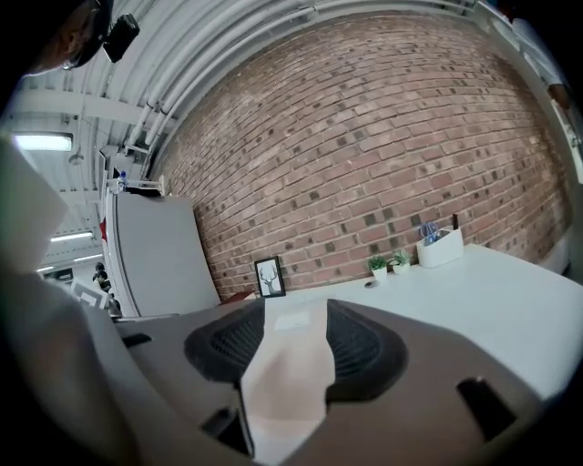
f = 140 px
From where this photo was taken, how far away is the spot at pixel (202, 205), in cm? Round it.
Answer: Close to 91 cm.
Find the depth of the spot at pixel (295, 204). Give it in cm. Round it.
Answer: Estimated at 63 cm.
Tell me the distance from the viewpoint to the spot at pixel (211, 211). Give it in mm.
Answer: The spot at pixel (211, 211) sits about 870 mm away.
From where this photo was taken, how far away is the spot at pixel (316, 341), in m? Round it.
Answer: Maybe 0.23 m.
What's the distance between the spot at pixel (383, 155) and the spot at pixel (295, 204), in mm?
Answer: It comes to 437 mm.
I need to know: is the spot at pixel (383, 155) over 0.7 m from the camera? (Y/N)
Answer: N
